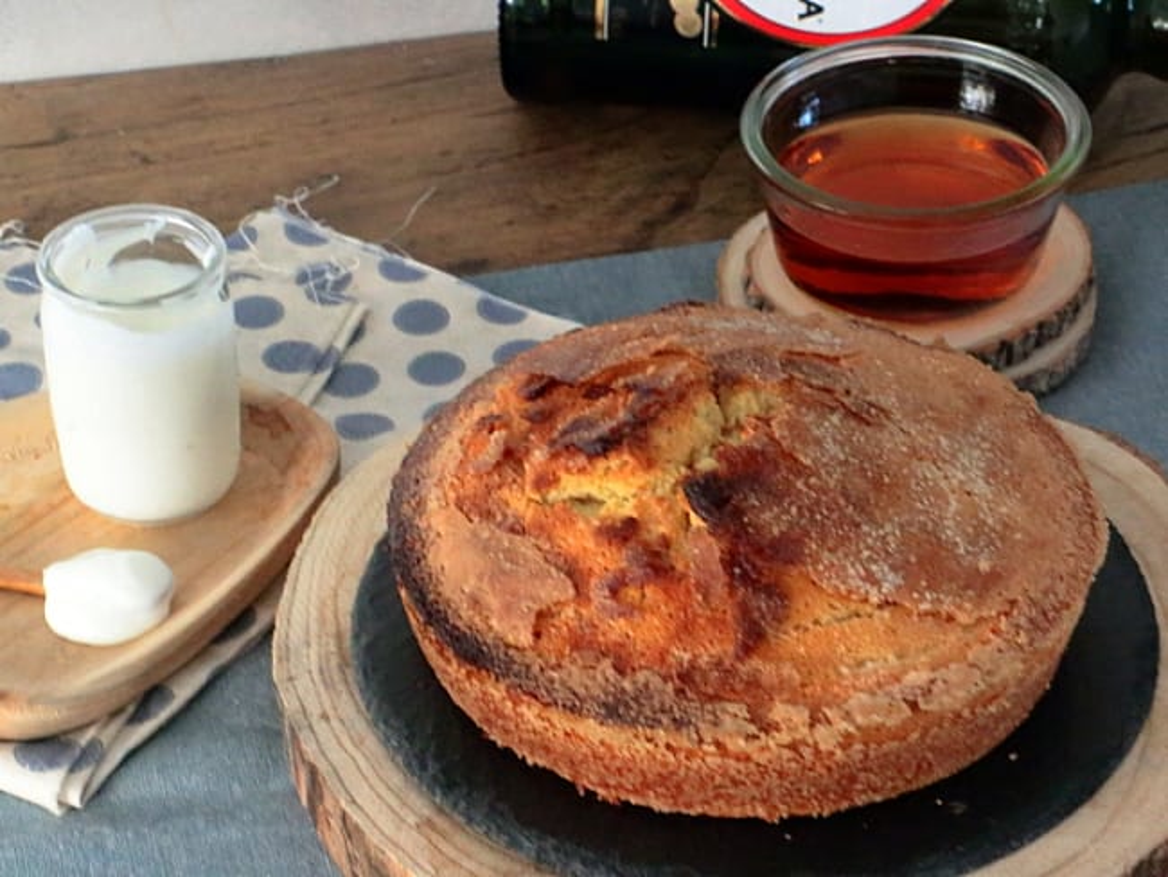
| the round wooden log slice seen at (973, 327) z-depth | 32.7 inches. |
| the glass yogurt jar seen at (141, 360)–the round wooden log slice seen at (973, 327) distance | 10.6 inches. |
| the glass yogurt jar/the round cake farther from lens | The glass yogurt jar. |
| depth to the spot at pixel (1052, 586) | 25.7 inches. |
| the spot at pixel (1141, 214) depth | 36.7 inches. |
